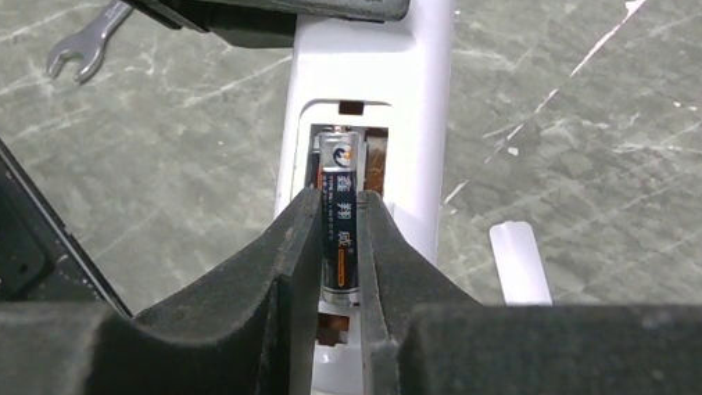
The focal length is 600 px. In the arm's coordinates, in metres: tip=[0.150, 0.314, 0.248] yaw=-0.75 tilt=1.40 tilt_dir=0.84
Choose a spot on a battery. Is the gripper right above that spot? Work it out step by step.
Battery: pixel (339, 164)
Spot straight below the gripper: (398, 365)
Error right in the picture ≈ 0.000 m
Error up in the picture ≈ 0.008 m
Picture right, in the arm's axes = (cos(yaw), sin(yaw)) = (cos(-0.75), sin(-0.75)) = (0.732, -0.682)
Picture up, in the arm's axes = (-sin(yaw), cos(yaw)) = (0.682, 0.732)
Move = error right × picture right + error up × picture up = 0.000 × (0.732, -0.682) + 0.008 × (0.682, 0.732) = (0.005, 0.006) m
Goal = tip + move = (0.150, 0.314) + (0.005, 0.006) = (0.155, 0.320) m
Distance to move = √(0.005² + 0.006²) = 0.008 m
Lined up (within 0.02 m)? 0.008 < 0.02, so yes
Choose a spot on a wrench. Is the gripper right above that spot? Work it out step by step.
Wrench: pixel (82, 46)
Spot straight below the gripper: (398, 365)
Error right in the picture ≈ -0.252 m
Error up in the picture ≈ 0.247 m
Picture right, in the arm's axes = (cos(yaw), sin(yaw)) = (cos(-0.75), sin(-0.75)) = (0.732, -0.682)
Picture up, in the arm's axes = (-sin(yaw), cos(yaw)) = (0.682, 0.732)
Move = error right × picture right + error up × picture up = -0.252 × (0.732, -0.682) + 0.247 × (0.682, 0.732) = (-0.016, 0.353) m
Goal = tip + move = (0.150, 0.314) + (-0.016, 0.353) = (0.134, 0.667) m
Distance to move = √((-0.016)² + 0.353²) = 0.353 m
Lined up (within 0.02 m)? 0.353 ≥ 0.02, so no
